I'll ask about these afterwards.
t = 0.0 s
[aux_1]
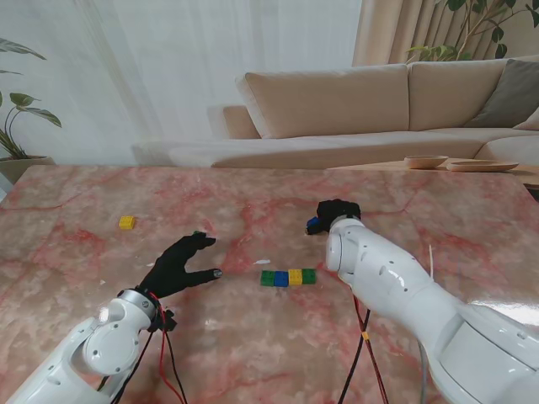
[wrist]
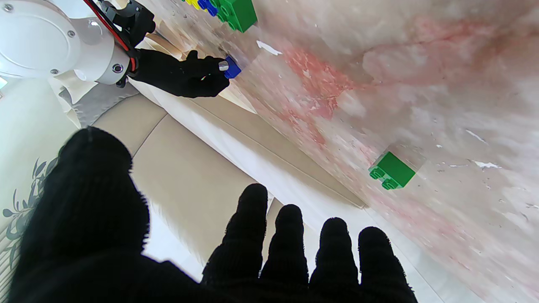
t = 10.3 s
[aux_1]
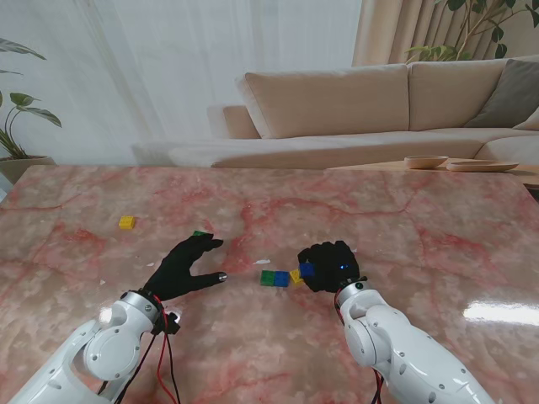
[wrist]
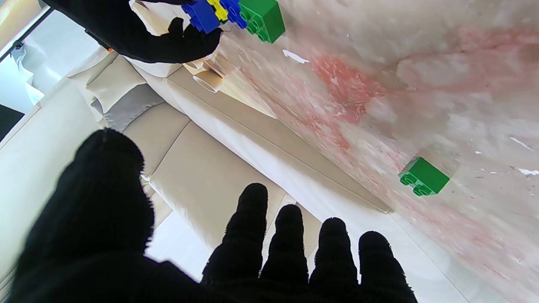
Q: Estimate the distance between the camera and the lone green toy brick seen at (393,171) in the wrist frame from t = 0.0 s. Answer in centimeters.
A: 21.9 cm
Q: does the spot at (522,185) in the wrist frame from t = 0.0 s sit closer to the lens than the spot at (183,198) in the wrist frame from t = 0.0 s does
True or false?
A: true
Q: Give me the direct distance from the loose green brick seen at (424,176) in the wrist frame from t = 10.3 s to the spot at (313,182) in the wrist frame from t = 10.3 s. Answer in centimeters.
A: 32.6 cm
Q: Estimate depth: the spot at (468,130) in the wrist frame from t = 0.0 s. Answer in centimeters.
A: 13.1 cm
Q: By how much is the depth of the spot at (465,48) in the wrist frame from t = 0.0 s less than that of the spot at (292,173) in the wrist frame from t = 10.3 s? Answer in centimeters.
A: 45.2 cm
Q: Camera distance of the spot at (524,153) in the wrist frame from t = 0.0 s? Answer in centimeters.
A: 11.6 cm
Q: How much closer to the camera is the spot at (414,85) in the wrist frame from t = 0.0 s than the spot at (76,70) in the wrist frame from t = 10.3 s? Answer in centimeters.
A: 74.7 cm
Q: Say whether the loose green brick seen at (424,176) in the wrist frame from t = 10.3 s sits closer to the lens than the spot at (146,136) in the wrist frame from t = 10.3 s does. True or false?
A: true
